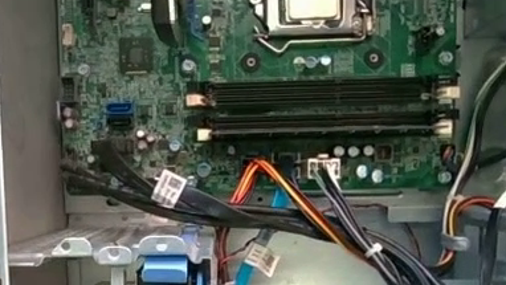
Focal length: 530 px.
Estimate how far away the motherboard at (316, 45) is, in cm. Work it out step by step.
True size ≈ 24.3 cm
Opposite edges: (60, 45), (457, 45)
Size in the image = 457 - 60 = 397 px
Depth = focal length * true size / size in the image = 530 * 24.3 / 397 = 32.4 cm
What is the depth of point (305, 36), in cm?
31.8
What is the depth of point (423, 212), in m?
0.329
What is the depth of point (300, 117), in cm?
31.6
